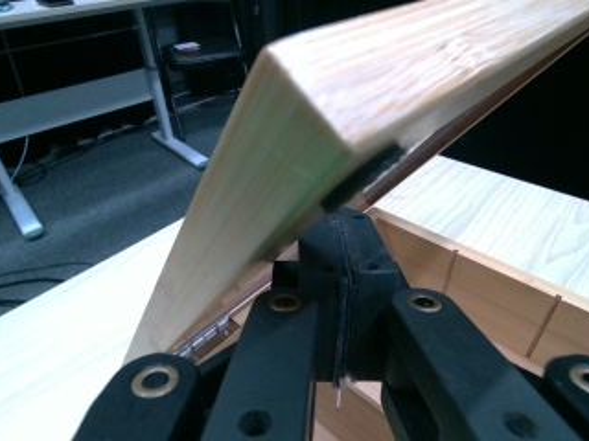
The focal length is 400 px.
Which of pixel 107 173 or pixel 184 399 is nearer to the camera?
pixel 184 399

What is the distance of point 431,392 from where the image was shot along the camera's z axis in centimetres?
5.8

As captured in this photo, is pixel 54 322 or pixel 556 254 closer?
pixel 54 322

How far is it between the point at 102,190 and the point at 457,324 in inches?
77.43

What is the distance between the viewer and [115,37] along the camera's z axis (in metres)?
1.81

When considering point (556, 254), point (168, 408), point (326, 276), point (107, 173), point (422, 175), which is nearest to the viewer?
point (168, 408)

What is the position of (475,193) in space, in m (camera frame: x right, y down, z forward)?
(0.221, -0.033, 0.486)

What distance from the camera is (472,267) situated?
28.3cm

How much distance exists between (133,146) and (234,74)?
974 millimetres

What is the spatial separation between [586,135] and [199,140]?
6.017 feet

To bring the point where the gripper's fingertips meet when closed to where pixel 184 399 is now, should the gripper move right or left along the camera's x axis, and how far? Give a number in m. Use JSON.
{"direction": "left", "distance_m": 0.025}

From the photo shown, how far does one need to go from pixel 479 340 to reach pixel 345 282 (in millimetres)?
26

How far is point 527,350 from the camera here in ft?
0.93

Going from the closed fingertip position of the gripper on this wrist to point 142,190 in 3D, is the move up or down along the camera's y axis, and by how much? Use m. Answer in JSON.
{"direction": "up", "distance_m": 0.144}

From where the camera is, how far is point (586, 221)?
0.43 m

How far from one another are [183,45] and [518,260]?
2.19m

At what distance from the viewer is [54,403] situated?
0.29 metres

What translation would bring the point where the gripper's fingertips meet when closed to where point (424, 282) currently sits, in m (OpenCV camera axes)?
(0.094, 0.042, 0.208)

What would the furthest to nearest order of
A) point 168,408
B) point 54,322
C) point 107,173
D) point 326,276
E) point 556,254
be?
1. point 107,173
2. point 556,254
3. point 54,322
4. point 326,276
5. point 168,408

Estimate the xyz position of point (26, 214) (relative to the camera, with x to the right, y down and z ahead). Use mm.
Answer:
(-1060, -26, 1577)

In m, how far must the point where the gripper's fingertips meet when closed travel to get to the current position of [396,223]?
0.21

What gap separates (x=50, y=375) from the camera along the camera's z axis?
307 mm

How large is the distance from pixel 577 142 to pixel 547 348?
64.2cm

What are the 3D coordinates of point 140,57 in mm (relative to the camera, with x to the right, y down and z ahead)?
(-742, -788, 1926)

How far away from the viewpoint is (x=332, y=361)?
3.23 inches

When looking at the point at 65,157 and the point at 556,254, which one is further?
the point at 65,157

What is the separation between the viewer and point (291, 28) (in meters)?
1.32
